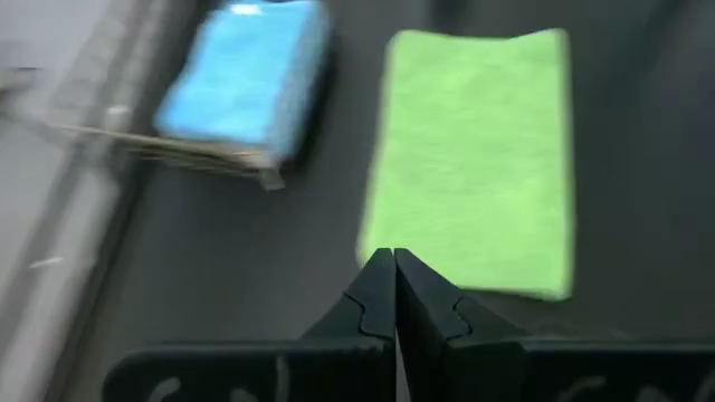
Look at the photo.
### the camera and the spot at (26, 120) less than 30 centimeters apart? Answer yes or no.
no

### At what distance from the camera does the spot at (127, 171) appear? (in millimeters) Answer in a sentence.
The camera sees the spot at (127, 171) at a depth of 468 millimeters.

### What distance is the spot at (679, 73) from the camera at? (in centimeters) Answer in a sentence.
The spot at (679, 73) appears at a camera distance of 40 centimeters.

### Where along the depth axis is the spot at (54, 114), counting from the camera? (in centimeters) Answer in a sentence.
Relative to the camera, the spot at (54, 114) sits at a depth of 54 centimeters.

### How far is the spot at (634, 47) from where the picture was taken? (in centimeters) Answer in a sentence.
The camera is separated from the spot at (634, 47) by 42 centimeters.

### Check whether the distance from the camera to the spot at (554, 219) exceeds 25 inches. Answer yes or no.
no

